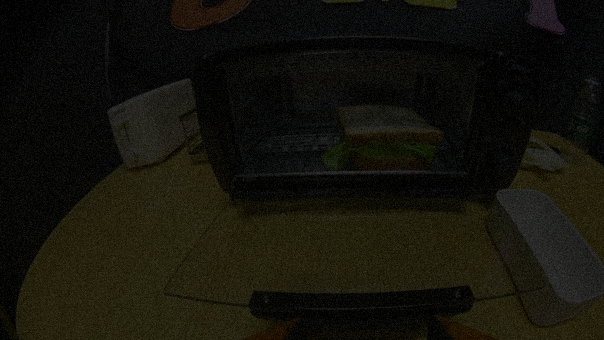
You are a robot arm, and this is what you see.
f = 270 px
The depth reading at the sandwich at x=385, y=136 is 25.8 cm.
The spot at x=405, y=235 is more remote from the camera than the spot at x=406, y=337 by 10.4 cm.
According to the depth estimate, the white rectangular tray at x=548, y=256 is 15.4 cm from the camera.
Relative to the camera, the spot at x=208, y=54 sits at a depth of 23.0 cm.
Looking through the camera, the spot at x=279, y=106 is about 45.6 cm away.
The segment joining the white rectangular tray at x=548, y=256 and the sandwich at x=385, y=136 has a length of 22.1 cm.
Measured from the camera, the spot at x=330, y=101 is 47.4 cm away.
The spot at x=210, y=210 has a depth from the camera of 32.9 cm.
